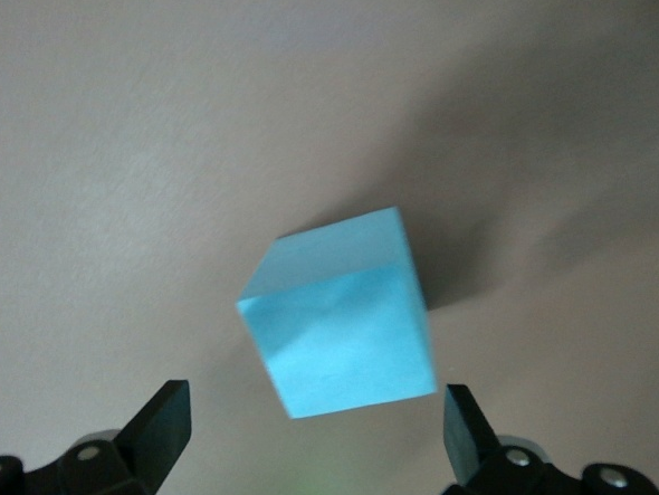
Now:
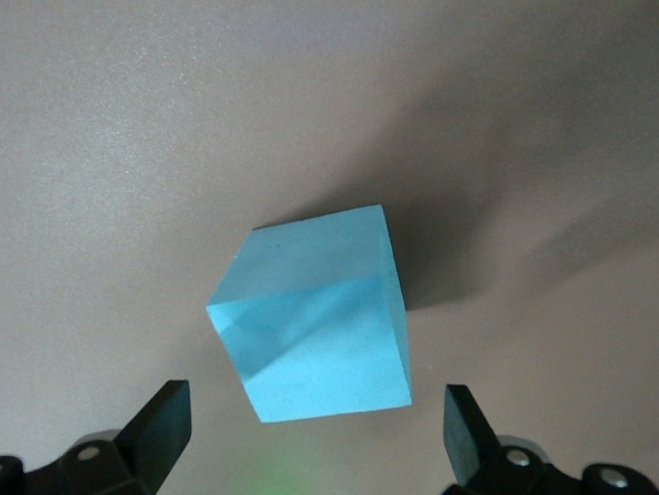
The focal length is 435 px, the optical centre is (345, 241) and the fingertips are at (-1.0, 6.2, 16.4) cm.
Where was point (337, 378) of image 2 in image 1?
[361, 369]
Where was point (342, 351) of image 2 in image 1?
[364, 341]
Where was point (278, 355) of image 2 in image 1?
[303, 348]
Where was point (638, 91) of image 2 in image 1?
[625, 86]
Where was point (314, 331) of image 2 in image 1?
[336, 322]
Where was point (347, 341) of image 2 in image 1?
[368, 330]
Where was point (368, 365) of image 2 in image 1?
[389, 354]
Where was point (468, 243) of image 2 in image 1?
[480, 239]
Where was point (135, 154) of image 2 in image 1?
[165, 176]
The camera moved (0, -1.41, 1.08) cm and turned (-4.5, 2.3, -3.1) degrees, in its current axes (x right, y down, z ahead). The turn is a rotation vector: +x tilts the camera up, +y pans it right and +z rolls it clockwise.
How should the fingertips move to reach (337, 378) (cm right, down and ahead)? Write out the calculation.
In image 1: (361, 369)
Lens distortion: small
Corrected for the turn = (361, 369) rotated by (4.5, -2.3, 3.1) degrees = (337, 333)
Parallax in y = 333 − 378 = -45 px
Pixels from centre = 333 − 241 = 92 px
Depth = (focal length × move down − pixels from centre × move ahead) / parallax = (435 × (-1.41) − 92 × 1.08) / (-45) = (-613.35 − 99.36) / (-45) = -712.71 / (-45) = 15.8 cm
Right of the camera = (x − centre x) × depth / focal length = (337 − 345) × 15.8 / 435 = -0.3 cm
Down from the camera = (y − centre y) × depth / focal length = (378 − 241) × 15.8 / 435 = 5.0 cm
Offset = (right, down, depth) − fingertips = (-0.3, 5.0, 15.8) − (-1.0, 6.2, 16.4) = (0.7, -1.2, -0.6) cm
Between the fingers? maybe
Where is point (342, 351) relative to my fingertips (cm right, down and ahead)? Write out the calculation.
In image 1: (364, 341)
Lens distortion: small
Corrected for the turn = (364, 341) rotated by (4.5, -2.3, 3.1) degrees = (342, 306)
Parallax in y = 306 − 351 = -45 px
Pixels from centre = 306 − 241 = 65 px
Depth = (focal length × move down − pixels from centre × move ahead) / parallax = (435 × (-1.41) − 65 × 1.08) / (-45) = (-613.35 − 70.2) / (-45) = -683.55 / (-45) = 15.2 cm
Right of the camera = (x − centre x) × depth / focal length = (342 − 345) × 15.2 / 435 = -0.1 cm
Down from the camera = (y − centre y) × depth / focal length = (351 − 241) × 15.2 / 435 = 3.8 cm
Offset = (right, down, depth) − fingertips = (-0.1, 3.8, 15.2) − (-1.0, 6.2, 16.4) = (0.9, -2.4, -1.2) cm
Between the fingers? no
